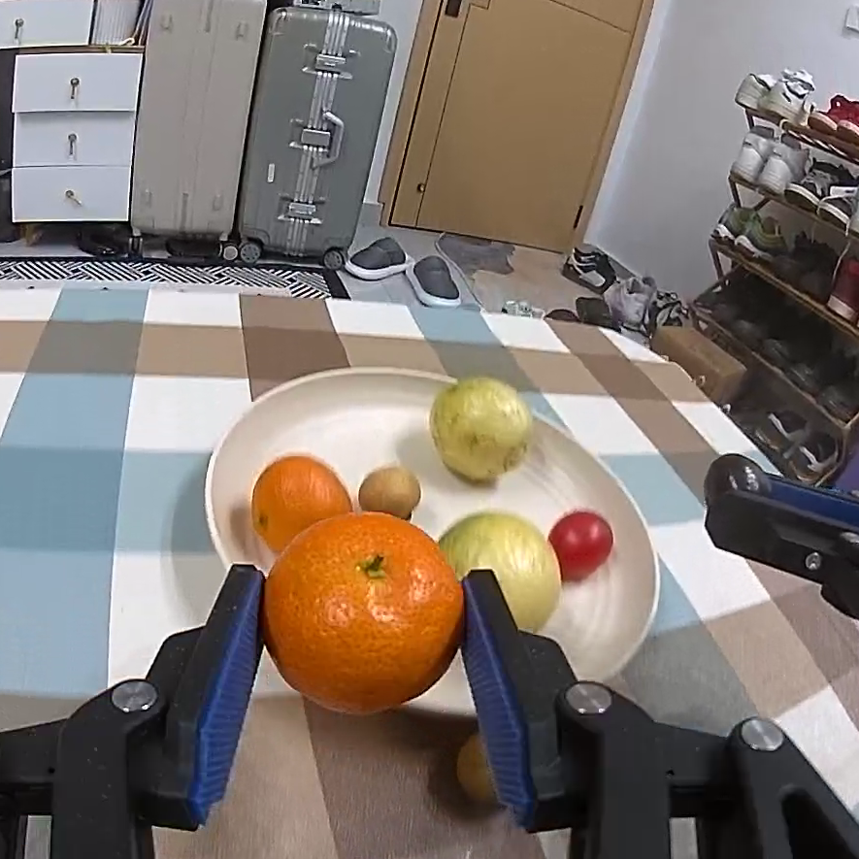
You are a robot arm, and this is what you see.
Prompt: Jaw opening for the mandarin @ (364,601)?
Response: About 3.4 centimetres.

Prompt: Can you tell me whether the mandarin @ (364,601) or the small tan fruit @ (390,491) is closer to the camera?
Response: The mandarin.

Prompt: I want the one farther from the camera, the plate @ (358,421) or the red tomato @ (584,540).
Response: The plate.

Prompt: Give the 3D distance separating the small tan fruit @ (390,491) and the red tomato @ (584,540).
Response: About 9.3 centimetres.

